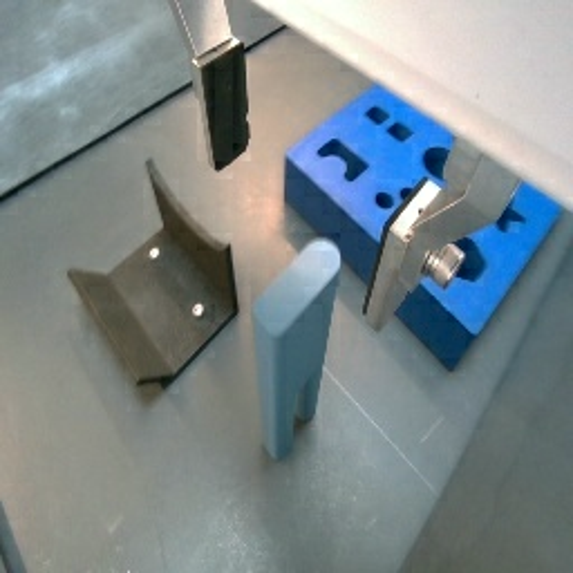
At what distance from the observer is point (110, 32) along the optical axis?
0.467 metres

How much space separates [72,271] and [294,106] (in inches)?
13.15

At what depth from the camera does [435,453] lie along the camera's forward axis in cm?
28.5

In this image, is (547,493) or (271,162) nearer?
(547,493)

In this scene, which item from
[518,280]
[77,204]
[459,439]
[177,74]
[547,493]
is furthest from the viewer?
[177,74]

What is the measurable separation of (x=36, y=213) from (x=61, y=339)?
0.148 metres

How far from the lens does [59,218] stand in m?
0.405

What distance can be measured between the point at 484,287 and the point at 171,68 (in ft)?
1.518

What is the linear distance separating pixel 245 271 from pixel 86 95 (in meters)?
0.294

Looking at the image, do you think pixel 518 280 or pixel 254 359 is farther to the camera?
pixel 518 280

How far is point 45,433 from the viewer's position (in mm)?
293

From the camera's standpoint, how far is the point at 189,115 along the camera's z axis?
493mm

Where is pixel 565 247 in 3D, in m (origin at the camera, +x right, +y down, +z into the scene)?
(0.315, -0.033, 0.382)

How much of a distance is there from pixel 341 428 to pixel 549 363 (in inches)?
7.00

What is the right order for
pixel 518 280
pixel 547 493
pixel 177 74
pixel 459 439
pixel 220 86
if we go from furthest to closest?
pixel 177 74
pixel 518 280
pixel 459 439
pixel 547 493
pixel 220 86

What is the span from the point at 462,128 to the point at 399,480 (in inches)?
9.85

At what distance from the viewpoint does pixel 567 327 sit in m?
0.303

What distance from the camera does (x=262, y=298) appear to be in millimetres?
171

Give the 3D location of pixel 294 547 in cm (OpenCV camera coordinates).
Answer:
(1.1, 14.4, 25.5)

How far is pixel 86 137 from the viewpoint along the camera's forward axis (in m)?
0.456

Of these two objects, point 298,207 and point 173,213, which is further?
point 298,207

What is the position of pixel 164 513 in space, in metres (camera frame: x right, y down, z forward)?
(-0.088, 0.130, 0.265)

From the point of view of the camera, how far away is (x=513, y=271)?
0.305 m
